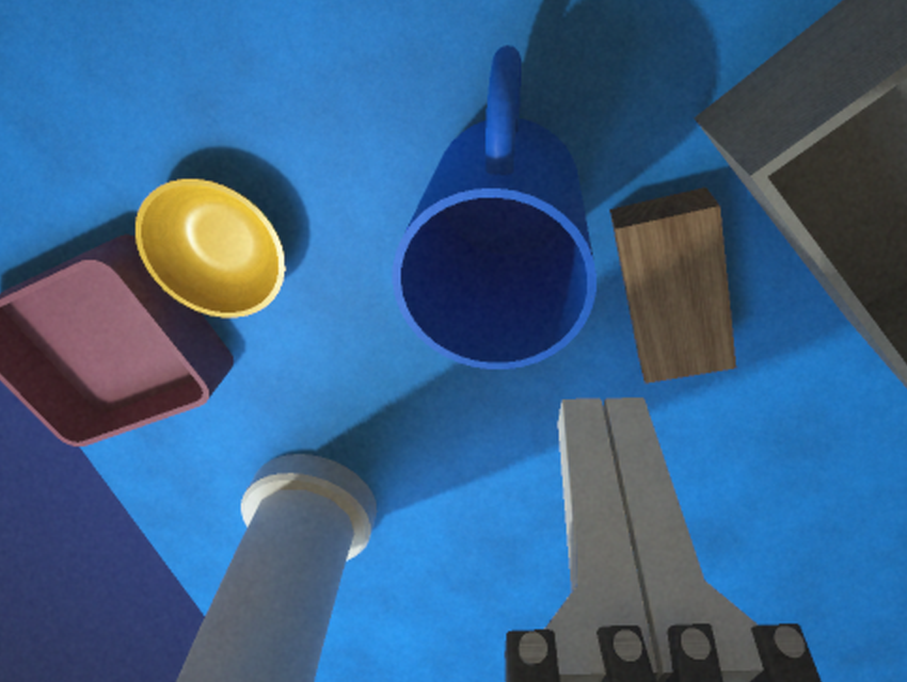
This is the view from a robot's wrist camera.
fingertip-to-bowl at column 209, row 247 distance ... 10.1 inches
sideways move to the block at column 676, row 285 ... Right: 2.7 inches
the tray at column 98, row 345 left/right of gripper ... Left
the mug at column 499, row 251 L/R of the jaws ... Left
gripper advance to level with the block at column 676, row 285 ... 4.9 inches
the spot at column 384, row 134 left/right from fingers ... Left: 2.7 inches
required lateral move for the spot at column 787, row 456 ... Right
